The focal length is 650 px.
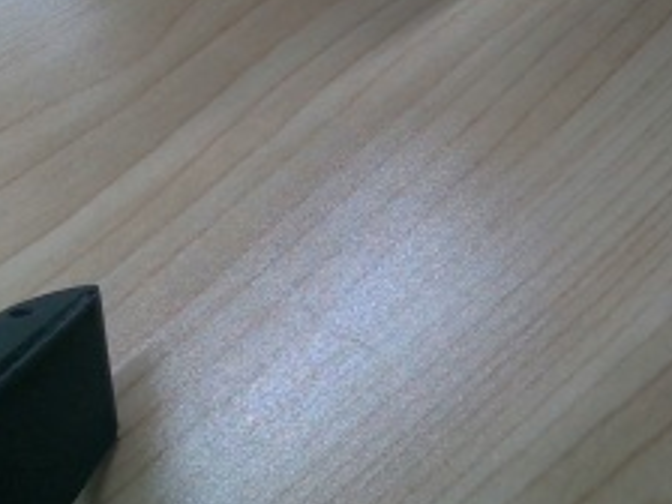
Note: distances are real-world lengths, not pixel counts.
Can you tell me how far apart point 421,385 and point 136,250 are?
5.3 centimetres

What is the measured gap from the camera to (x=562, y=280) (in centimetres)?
10.6

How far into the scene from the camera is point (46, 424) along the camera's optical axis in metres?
0.069

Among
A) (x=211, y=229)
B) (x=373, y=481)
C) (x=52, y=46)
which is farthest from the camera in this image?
(x=52, y=46)

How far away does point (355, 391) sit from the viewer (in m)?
0.099

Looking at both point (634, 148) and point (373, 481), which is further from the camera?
point (634, 148)

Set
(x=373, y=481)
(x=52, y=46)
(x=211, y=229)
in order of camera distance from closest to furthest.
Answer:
1. (x=373, y=481)
2. (x=211, y=229)
3. (x=52, y=46)

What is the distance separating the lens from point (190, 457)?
0.315 ft

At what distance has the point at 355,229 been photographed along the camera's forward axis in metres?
0.113

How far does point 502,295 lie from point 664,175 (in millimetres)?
39

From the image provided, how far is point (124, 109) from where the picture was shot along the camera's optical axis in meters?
0.128

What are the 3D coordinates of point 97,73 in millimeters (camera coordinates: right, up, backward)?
(-47, 35, -133)

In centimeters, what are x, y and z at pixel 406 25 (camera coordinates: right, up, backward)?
(1.5, 4.7, -13.5)

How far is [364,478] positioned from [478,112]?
70mm

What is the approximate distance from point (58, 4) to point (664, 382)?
0.139 metres

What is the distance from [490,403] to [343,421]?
0.022 metres

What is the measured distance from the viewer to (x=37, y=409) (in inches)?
2.64

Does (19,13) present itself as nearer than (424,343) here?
No

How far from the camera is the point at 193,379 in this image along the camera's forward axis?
0.334 feet

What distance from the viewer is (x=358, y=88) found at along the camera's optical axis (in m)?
0.127

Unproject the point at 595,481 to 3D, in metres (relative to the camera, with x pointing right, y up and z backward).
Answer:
(0.037, -0.033, -0.091)

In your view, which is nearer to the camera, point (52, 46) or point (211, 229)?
point (211, 229)

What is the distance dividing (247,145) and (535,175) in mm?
53
